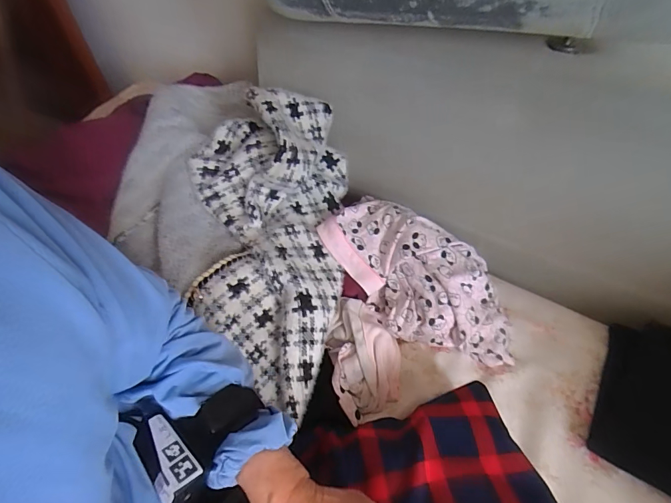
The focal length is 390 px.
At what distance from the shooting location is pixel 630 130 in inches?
19.35

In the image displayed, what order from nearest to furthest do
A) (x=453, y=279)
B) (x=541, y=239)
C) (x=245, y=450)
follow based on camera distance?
(x=245, y=450), (x=453, y=279), (x=541, y=239)

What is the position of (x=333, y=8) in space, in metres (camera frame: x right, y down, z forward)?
(-0.002, -0.299, 0.481)

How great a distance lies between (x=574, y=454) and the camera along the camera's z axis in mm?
467

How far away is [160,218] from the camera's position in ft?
1.90

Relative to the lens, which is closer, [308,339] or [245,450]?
[245,450]

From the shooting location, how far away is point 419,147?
627 millimetres

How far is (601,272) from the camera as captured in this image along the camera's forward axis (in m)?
0.60

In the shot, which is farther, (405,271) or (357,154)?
(357,154)

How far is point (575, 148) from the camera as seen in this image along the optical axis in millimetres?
530

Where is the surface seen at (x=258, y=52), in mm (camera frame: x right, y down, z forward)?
(-148, -383, 753)

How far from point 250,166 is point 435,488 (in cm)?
48.2

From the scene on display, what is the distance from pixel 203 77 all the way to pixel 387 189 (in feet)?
1.65

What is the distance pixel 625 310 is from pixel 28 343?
0.73m

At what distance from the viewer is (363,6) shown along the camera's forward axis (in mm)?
463

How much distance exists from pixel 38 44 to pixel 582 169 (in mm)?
1384

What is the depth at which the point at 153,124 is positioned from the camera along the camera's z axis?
2.213ft

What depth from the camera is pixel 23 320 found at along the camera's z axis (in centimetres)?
17.4

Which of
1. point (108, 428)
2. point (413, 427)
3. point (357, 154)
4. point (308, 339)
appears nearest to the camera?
point (108, 428)

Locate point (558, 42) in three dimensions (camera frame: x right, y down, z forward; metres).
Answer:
(0.282, -0.264, 0.496)

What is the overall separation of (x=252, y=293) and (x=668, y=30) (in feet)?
1.68

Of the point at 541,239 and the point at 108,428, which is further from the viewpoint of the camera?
the point at 541,239

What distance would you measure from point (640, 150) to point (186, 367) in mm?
585
